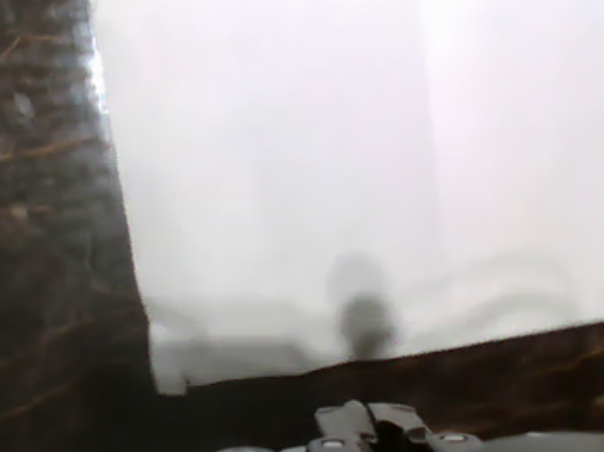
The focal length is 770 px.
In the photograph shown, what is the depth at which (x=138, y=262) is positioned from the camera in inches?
13.67

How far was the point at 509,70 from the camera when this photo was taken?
0.38 meters

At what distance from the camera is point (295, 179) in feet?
1.18

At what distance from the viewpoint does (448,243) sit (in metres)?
0.38

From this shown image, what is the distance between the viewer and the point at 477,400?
38.3cm

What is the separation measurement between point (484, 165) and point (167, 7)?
0.17 metres

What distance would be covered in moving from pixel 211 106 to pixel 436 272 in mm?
133

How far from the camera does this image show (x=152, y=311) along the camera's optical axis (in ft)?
1.15

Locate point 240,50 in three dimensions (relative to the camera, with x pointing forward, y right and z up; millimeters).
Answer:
(354, -28, 80)

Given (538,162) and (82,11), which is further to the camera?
(538,162)

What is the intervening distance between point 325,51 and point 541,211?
5.10 inches

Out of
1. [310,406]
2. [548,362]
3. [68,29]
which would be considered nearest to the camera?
[68,29]

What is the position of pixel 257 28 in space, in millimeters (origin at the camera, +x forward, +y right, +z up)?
(355, -20, 90)

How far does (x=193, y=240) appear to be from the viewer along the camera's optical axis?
13.86 inches

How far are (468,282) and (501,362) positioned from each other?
0.142 feet

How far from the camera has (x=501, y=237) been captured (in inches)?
15.00

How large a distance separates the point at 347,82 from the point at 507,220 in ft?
0.33

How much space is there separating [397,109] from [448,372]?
12.9cm

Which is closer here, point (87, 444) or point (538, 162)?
point (87, 444)

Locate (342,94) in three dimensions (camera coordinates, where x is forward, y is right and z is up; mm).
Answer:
(364, 19, 61)

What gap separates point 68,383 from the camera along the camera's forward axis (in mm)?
342

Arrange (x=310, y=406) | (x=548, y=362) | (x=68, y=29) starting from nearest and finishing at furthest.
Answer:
(x=68, y=29)
(x=310, y=406)
(x=548, y=362)

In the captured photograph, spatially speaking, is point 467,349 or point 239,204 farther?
point 467,349
